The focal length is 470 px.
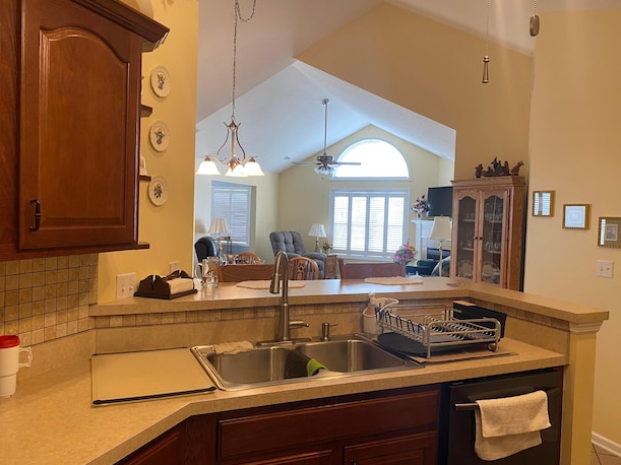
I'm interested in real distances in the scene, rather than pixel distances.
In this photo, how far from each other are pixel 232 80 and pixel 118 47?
4.07 meters

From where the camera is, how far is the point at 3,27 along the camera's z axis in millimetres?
1156

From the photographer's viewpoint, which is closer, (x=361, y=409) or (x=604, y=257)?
(x=361, y=409)

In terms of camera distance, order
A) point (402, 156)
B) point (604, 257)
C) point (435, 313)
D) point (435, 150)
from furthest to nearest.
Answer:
point (402, 156), point (435, 150), point (604, 257), point (435, 313)

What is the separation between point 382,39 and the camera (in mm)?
4996

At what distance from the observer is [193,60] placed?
2.27 meters

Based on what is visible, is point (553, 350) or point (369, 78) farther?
point (369, 78)

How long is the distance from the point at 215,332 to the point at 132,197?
0.75 meters

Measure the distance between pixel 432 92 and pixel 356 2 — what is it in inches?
46.6

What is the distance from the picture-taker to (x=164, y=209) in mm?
2160

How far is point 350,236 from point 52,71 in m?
9.49

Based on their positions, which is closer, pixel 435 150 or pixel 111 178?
pixel 111 178

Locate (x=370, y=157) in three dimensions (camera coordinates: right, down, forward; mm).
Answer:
(1322, -1647, 10438)

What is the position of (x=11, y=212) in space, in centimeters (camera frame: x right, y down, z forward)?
(-74, -5, 118)

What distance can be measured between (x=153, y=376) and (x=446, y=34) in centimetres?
439

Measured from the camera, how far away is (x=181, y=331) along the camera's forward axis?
1.98 meters

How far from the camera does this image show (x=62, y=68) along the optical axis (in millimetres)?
1316

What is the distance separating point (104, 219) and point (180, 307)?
1.97 ft

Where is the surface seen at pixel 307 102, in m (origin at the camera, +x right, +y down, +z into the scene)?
(-0.05, -2.16, 7.83)

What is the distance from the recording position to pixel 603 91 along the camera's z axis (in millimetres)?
3128

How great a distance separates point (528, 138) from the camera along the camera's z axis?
458 centimetres

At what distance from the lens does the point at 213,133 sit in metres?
7.51

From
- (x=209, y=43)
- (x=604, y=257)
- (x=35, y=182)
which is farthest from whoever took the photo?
(x=209, y=43)
